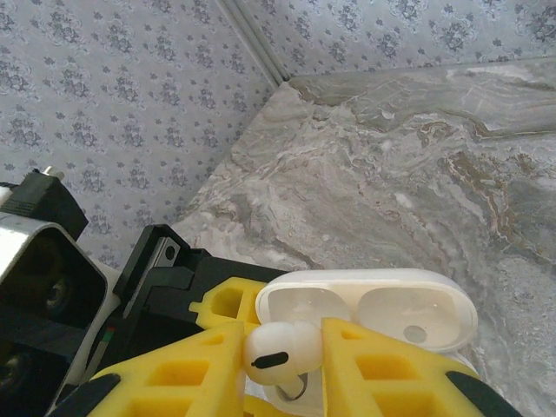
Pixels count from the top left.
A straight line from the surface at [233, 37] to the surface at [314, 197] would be 467 millimetres long.
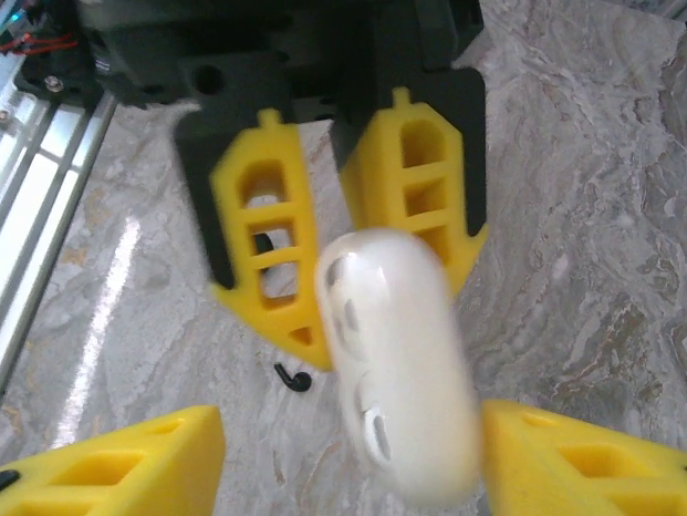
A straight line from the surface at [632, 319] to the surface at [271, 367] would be 352 millimetres long.
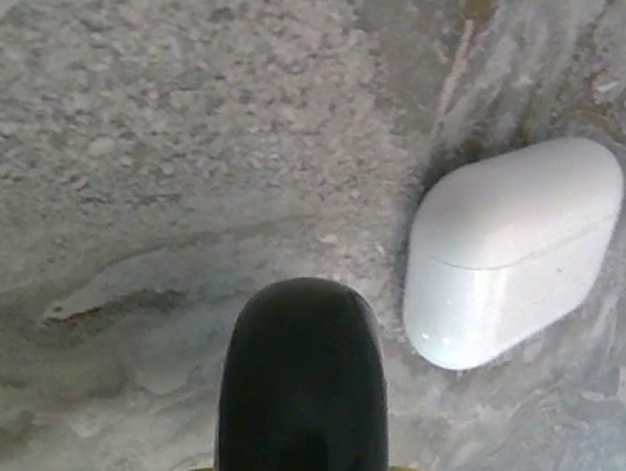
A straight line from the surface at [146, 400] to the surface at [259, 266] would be 29 millimetres long.
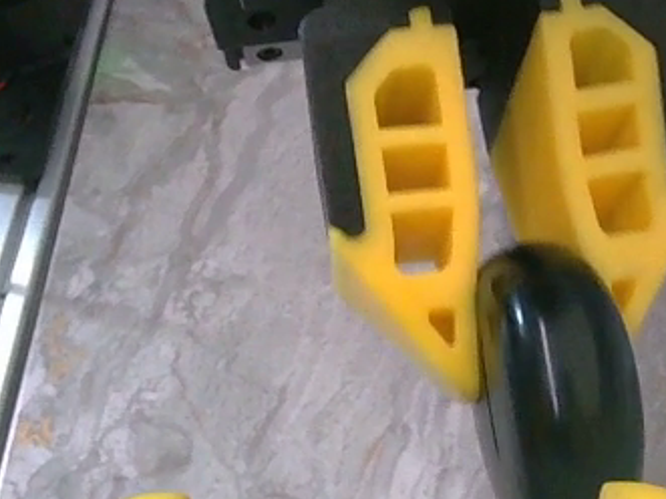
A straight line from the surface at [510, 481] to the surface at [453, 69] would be 67 millimetres long.
